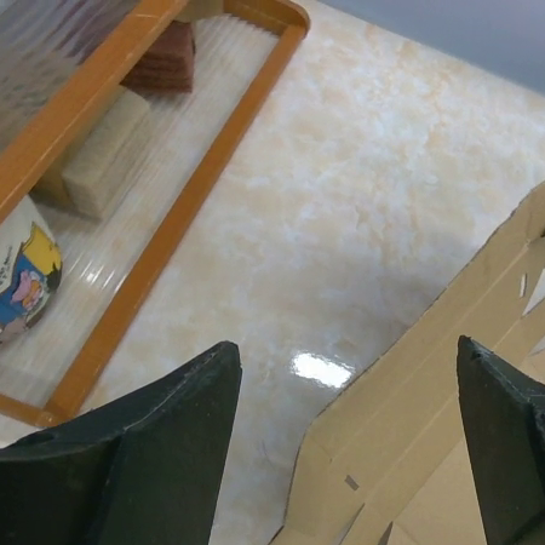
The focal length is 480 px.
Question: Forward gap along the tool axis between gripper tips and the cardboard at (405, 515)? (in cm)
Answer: 2.3 centimetres

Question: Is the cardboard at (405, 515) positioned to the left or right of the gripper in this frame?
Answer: right

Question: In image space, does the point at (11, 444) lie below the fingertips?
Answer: yes

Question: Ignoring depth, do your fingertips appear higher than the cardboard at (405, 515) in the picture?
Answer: yes

